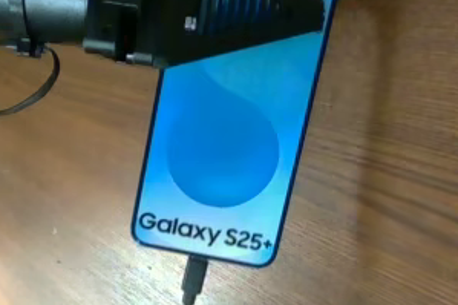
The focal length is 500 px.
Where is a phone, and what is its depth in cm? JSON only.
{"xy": [233, 100], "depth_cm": 24.2}
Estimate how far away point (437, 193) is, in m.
0.227
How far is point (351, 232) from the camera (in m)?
0.259
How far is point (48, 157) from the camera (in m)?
0.492
